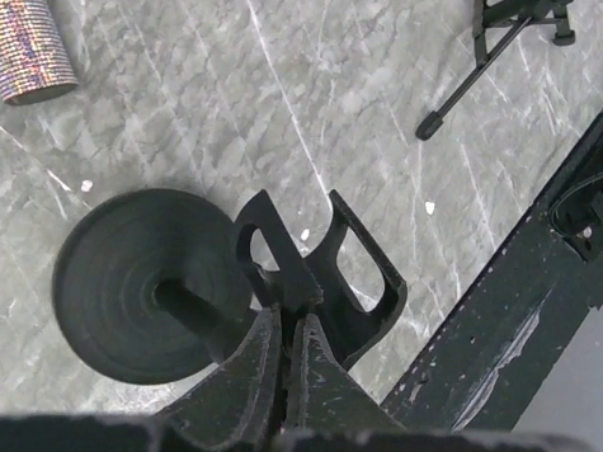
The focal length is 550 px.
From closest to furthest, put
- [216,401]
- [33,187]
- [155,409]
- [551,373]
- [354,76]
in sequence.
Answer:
[216,401], [33,187], [155,409], [354,76], [551,373]

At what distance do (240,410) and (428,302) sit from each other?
36.1 centimetres

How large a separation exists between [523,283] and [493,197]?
0.262ft

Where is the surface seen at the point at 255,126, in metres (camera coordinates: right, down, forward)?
(-0.030, -0.065, 0.368)

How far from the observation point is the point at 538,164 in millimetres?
468

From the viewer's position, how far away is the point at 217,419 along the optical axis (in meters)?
0.08

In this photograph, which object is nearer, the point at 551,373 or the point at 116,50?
the point at 116,50

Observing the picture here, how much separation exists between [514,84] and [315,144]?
192mm

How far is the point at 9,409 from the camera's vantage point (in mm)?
309

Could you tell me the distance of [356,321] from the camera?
163 millimetres

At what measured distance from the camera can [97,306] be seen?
31.9 cm

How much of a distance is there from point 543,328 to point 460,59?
23.8cm

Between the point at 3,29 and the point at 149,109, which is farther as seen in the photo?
the point at 149,109

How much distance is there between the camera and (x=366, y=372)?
0.40 meters

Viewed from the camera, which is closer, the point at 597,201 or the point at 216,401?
the point at 216,401

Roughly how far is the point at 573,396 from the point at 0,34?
511mm

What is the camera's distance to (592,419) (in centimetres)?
49.3

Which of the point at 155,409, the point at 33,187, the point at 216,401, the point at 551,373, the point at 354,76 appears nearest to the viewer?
the point at 216,401

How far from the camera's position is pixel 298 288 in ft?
0.49

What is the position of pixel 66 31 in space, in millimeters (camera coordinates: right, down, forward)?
(-134, -111, 323)

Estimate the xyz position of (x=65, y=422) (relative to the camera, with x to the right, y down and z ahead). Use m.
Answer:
(-0.015, 0.013, 0.035)

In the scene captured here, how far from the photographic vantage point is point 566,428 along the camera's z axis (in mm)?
479

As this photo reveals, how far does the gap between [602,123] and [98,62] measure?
16.89 inches
